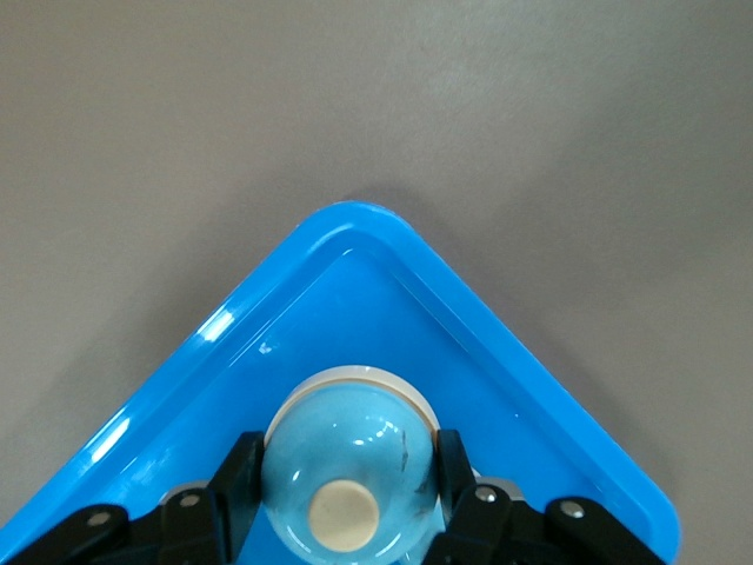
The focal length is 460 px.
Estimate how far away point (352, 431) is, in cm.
13.0
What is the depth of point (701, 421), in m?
0.26
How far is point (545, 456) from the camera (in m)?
0.26
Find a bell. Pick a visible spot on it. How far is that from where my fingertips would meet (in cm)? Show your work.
Where the fingertips would meet: at (349, 450), depth ≈ 16.4 cm
Bell: at (348, 459), depth ≈ 12.6 cm
Ahead = object depth - fingertip depth = 12.6 - 16.4 = -3.8 cm
Right of the fingertips ≈ 0.2 cm
Down from the fingertips ≈ -1.1 cm
Straight-line distance = sqrt(ahead^2 + right^2 + down^2) = sqrt((-3.8)^2 + 0.2^2 + (-1.1)^2) = 4.0 cm
